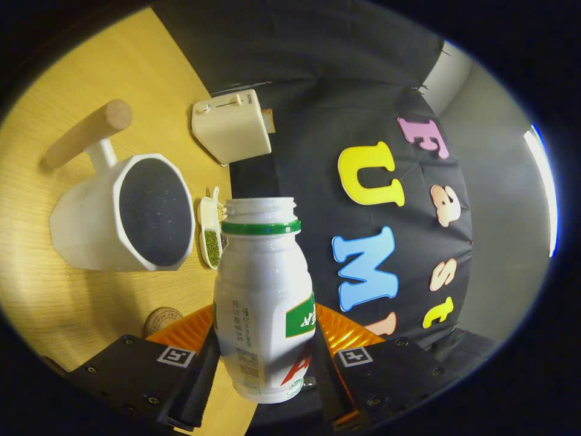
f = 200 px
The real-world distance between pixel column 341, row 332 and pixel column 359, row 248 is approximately 28 inches.
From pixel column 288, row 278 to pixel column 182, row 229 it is 4 inches.
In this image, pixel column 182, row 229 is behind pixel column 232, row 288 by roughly 2 inches.
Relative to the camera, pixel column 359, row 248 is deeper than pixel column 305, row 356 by 26 inches.
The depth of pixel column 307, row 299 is 4 inches.
